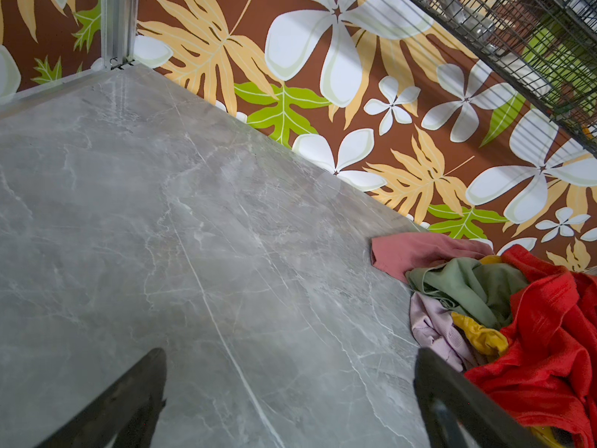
Q1. is the spot at (500,146) nearer to camera compared to the spot at (560,218)
Yes or no?
A1. yes

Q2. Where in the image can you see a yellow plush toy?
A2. not visible

